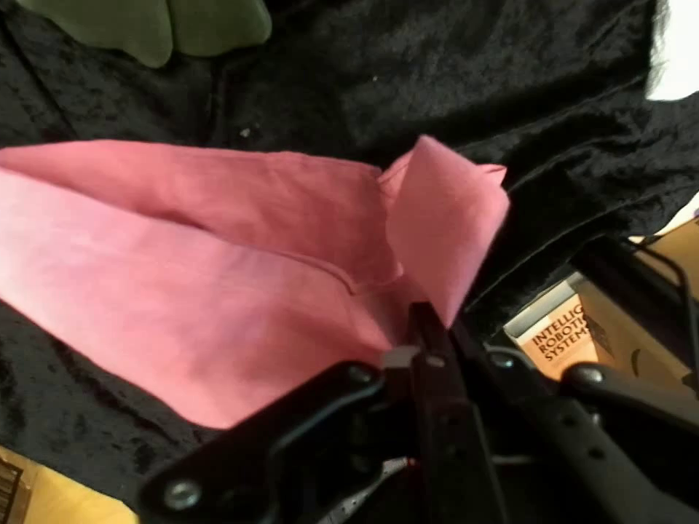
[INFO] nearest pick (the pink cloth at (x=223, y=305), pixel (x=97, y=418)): The pink cloth at (x=223, y=305)
